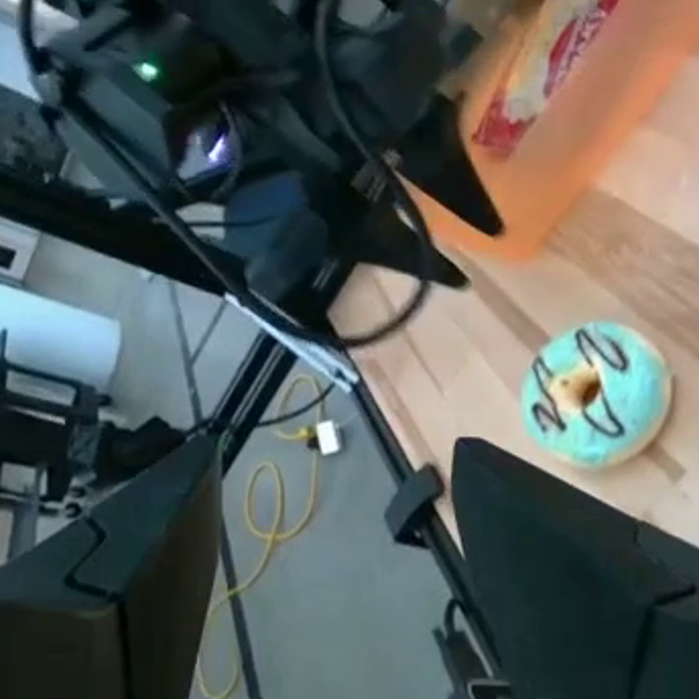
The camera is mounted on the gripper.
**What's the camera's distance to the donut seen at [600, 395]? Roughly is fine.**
~35 cm

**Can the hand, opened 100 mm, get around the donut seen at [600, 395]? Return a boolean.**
True

